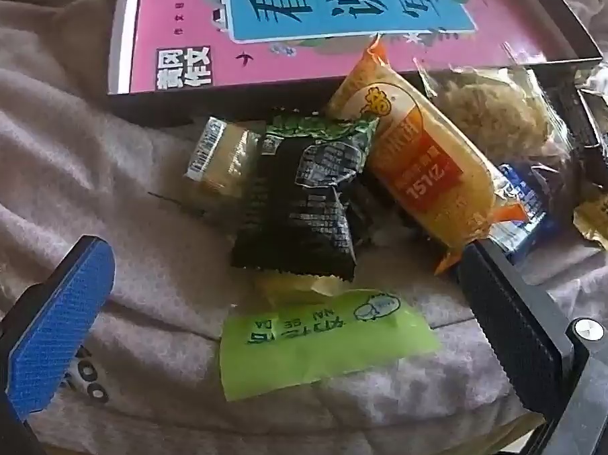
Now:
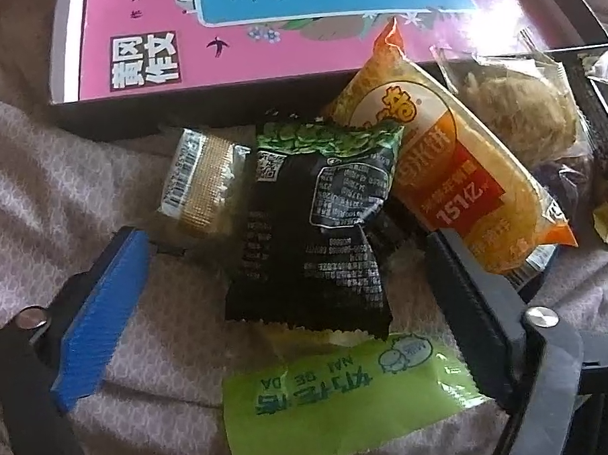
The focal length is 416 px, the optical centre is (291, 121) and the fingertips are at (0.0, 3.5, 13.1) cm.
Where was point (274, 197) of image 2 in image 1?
[271, 166]
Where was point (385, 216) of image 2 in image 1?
[367, 193]
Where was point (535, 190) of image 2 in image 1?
[489, 171]
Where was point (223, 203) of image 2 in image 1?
[236, 173]
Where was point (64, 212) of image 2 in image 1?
[111, 177]
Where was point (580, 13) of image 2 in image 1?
[575, 31]
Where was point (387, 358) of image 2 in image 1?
[361, 310]
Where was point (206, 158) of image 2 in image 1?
[225, 139]
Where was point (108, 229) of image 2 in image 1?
[145, 192]
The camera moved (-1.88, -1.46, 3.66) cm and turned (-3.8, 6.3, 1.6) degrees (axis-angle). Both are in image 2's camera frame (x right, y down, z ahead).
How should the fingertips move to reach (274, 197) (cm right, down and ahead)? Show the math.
Same point in image 1: (271, 166)
Lens distortion: small
With the camera's turn undone = (271, 166) rotated by (3.8, -6.3, -1.6) degrees = (226, 140)
Disparity in y = 140 - 197 = -57 px
Pixels from centre = 140 - 121 = 19 px
Depth = (focal length × move down - pixels from centre × move ahead) / disparity = (416 × (-1.46) - 19 × 3.66) / (-57) = (-607.36 - 69.54) / (-57) = -676.9 / (-57) = 11.9 cm
Right of the camera = (x - centre x) × depth / focal length = (274 - 291) × 11.9 / 416 = -0.5 cm
Down from the camera = (y - centre y) × depth / focal length = (197 - 121) × 11.9 / 416 = 2.2 cm
Offset = (right, down, depth) - fingertips = (-0.5, 2.2, 11.9) - (0.0, 3.5, 13.1) = (-0.5, -1.3, -1.2) cm
Is that point where the fingertips would close? maybe
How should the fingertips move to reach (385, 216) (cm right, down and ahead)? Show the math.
Same point in image 1: (367, 193)
Lens distortion: small
With the camera's turn undone = (367, 193) rotated by (3.8, -6.3, -1.6) degrees = (322, 163)
Disparity in x = 322 - 385 = -63 px
Pixels from centre = 322 - 291 = 31 px
Depth = (focal length × move right - pixels from centre × move ahead) / disparity = (416 × (-1.88) - 31 × 3.66) / (-63) = (-782.08 - 113.46) / (-63) = -895.54 / (-63) = 14.2 cm
Right of the camera ≈ 3.4 cm
Down from the camera ≈ 3.4 cm
Offset = (right, down, depth) - fingertips = (3.4, 3.4, 14.2) - (0.0, 3.5, 13.1) = (3.4, -0.1, 1.1) cm
Is that point where the fingertips would close? maybe
